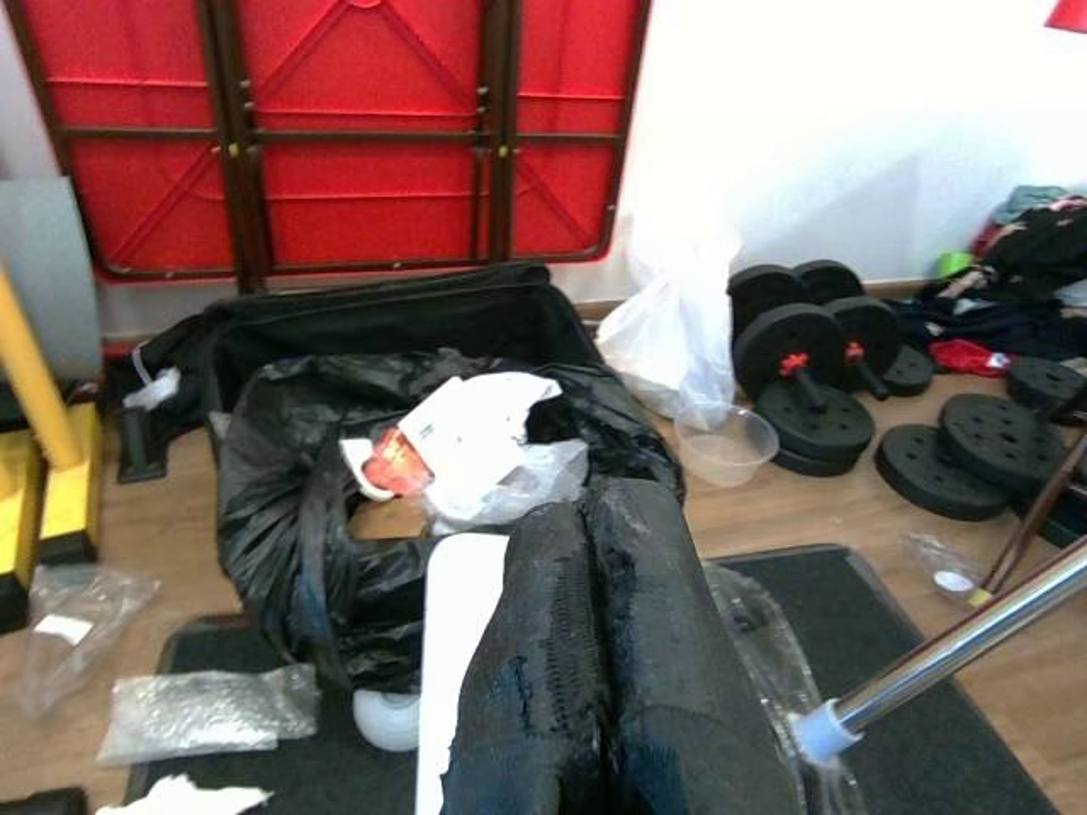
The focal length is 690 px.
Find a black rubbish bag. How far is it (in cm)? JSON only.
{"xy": [333, 598], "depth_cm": 65.9}
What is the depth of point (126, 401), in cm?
108.4
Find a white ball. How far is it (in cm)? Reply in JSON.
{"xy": [386, 717], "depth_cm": 72.0}
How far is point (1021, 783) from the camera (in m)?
0.803
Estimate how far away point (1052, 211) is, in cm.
157.5
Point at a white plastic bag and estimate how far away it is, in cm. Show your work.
Location: (666, 338)
Opposite edges: (611, 313), (728, 319)
Size in the image = √((728 − 611)² + (319 − 313)²) = 117 px
True size ≈ 21.0 cm
Distance from the camera = focal length × true size ÷ size in the image = 690 × 21.0 ÷ 117 = 123.8 cm
